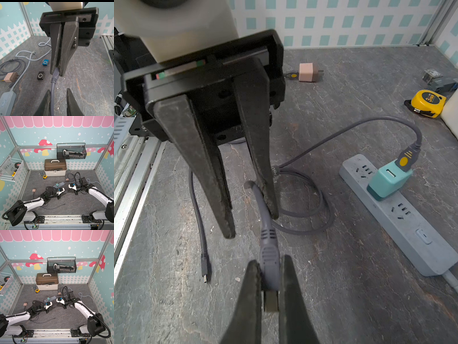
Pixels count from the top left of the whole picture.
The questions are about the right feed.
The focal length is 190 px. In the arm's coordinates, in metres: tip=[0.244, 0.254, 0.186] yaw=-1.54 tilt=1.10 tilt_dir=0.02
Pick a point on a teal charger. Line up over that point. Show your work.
Teal charger: at (386, 182)
Going straight down, the gripper lands at: (266, 276)
Offset right in the picture ~ 0.155 m
Offset up in the picture ~ 0.117 m
Picture right, in the arm's axes = (cos(yaw), sin(yaw)) = (cos(-1.54), sin(-1.54)) = (0.031, -1.000)
Picture up, in the arm's axes = (-sin(yaw), cos(yaw)) = (1.000, 0.031)
Move = offset right * picture right + offset up * picture up = 0.155 * (0.031, -1.000) + 0.117 * (1.000, 0.031) = (0.122, -0.151) m
New position = tip + move = (0.244, 0.254) + (0.122, -0.151) = (0.366, 0.103) m
Length of the move = sqrt(0.122**2 + (-0.151)**2) = 0.194 m
Already lined up (within 0.02 m)? 0.194 >= 0.02, so no
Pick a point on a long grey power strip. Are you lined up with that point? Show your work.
Long grey power strip: at (411, 226)
Going straight down, the gripper lands at: (266, 276)
Offset right in the picture ~ 0.194 m
Offset up in the picture ~ 0.078 m
Picture right, in the arm's axes = (cos(yaw), sin(yaw)) = (cos(-1.54), sin(-1.54)) = (0.031, -1.000)
Picture up, in the arm's axes = (-sin(yaw), cos(yaw)) = (1.000, 0.031)
Move = offset right * picture right + offset up * picture up = 0.194 * (0.031, -1.000) + 0.078 * (1.000, 0.031) = (0.084, -0.192) m
New position = tip + move = (0.244, 0.254) + (0.084, -0.192) = (0.328, 0.062) m
Length of the move = sqrt(0.084**2 + (-0.192)**2) = 0.210 m
Lined up (within 0.02 m)? 0.210 >= 0.02, so no
